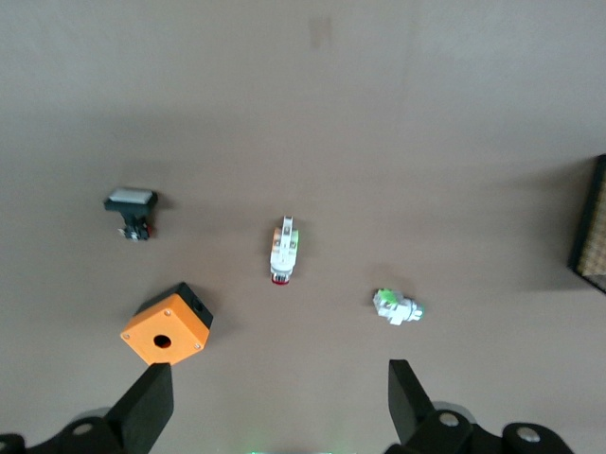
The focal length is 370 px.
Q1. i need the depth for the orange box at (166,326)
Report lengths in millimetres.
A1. About 438 millimetres.

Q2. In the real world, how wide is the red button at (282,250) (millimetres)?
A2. Probably around 30 millimetres.

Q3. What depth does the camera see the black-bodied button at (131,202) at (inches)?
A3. Somewhere near 16.2 inches.

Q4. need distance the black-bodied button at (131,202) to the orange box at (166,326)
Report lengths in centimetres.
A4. I'd say 15.2 centimetres.

